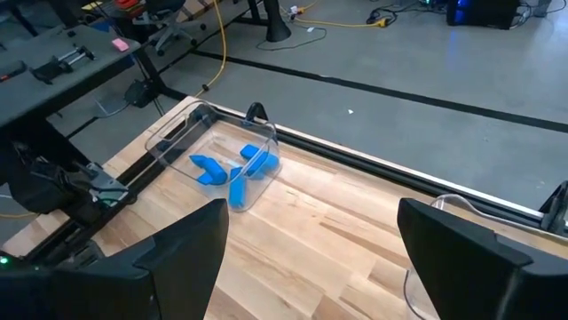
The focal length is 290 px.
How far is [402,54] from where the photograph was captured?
2.385 metres

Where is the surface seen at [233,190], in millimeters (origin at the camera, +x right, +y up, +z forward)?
(-113, -60, 580)

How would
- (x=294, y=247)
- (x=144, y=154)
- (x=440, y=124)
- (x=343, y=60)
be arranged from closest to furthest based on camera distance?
(x=294, y=247)
(x=144, y=154)
(x=440, y=124)
(x=343, y=60)

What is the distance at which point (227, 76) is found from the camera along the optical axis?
2.747m

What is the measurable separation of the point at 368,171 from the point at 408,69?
6.470 feet

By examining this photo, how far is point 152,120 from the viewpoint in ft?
8.143

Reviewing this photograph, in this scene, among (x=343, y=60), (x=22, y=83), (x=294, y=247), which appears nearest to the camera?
(x=294, y=247)

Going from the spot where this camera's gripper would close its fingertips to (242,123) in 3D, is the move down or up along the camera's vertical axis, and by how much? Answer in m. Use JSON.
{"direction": "up", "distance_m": 0.112}

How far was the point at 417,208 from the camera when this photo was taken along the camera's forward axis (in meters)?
0.095

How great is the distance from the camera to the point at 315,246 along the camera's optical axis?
487 millimetres

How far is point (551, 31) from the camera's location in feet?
7.137

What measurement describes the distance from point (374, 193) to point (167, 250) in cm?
50.1

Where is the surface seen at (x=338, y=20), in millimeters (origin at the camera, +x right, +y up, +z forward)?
(512, 1480, 3056)

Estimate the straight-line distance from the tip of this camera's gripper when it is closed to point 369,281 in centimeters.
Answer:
37.8

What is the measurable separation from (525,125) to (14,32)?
5502 millimetres

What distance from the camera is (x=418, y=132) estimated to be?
1787 mm

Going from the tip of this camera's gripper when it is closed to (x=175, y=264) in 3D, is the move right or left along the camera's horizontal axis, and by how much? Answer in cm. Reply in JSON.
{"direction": "left", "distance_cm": 3.7}

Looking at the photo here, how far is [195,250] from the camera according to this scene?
0.077 metres

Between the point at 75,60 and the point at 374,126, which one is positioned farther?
the point at 374,126

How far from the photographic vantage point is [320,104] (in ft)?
7.125

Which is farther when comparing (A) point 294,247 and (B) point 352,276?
(A) point 294,247

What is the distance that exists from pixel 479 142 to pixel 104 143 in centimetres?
273.6

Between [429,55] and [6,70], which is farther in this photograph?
[429,55]

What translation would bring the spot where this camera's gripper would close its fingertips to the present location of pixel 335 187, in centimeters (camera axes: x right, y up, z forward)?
(7.6, -3.3, 45.0)

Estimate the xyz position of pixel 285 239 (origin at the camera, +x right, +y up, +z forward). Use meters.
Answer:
(-0.009, -0.138, 0.507)

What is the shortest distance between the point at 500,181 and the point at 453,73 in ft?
3.250

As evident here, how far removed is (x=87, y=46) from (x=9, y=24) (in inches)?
163.82
